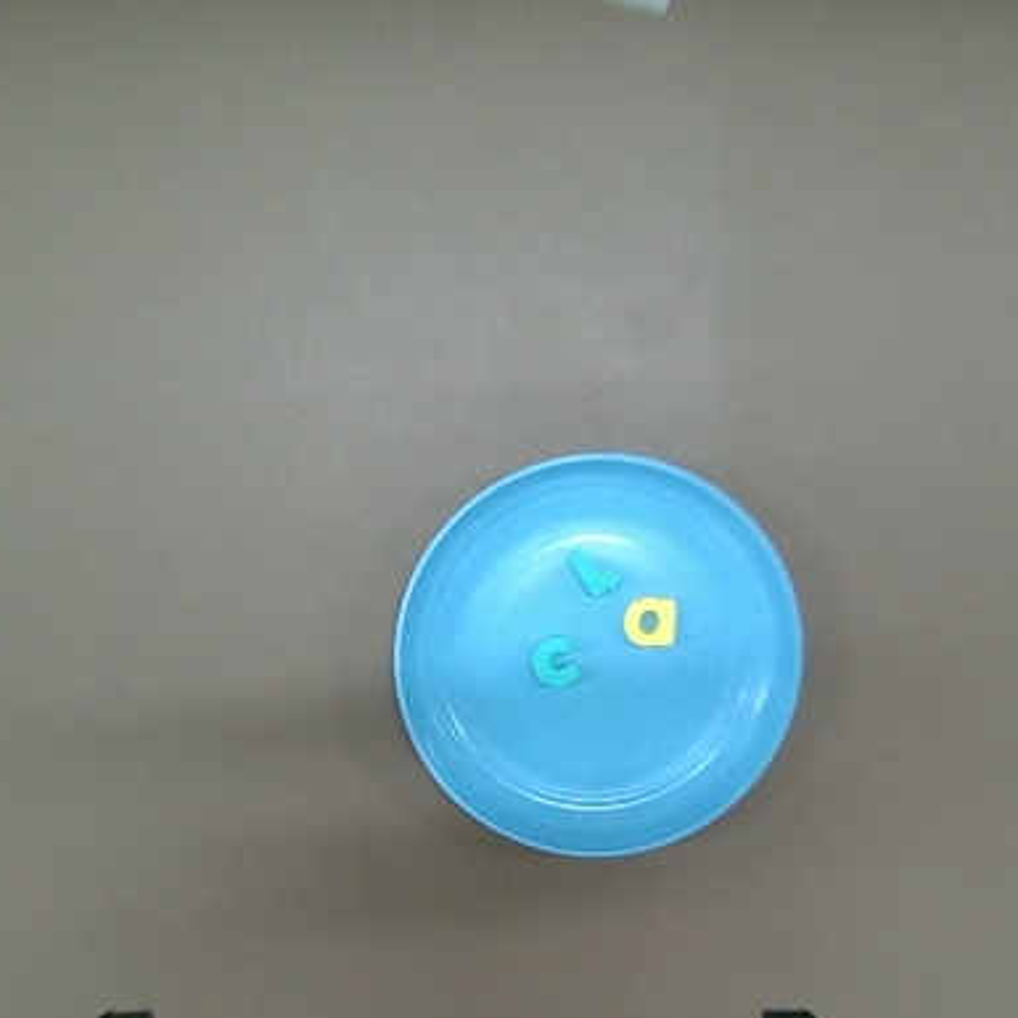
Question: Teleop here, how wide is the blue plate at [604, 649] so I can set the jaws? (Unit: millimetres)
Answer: 199

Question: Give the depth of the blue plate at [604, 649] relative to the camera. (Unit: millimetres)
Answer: 514

